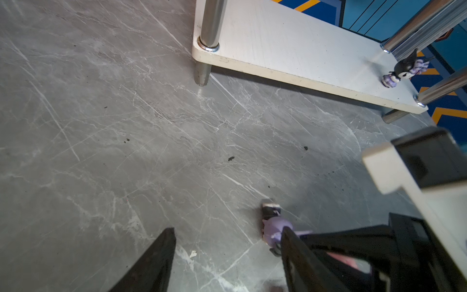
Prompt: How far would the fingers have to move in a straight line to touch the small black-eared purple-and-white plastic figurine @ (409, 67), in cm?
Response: 42.0

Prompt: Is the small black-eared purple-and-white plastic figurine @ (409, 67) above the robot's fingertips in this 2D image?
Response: yes

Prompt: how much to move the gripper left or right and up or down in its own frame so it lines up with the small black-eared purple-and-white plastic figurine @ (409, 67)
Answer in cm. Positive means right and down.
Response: 32.9, -6.9

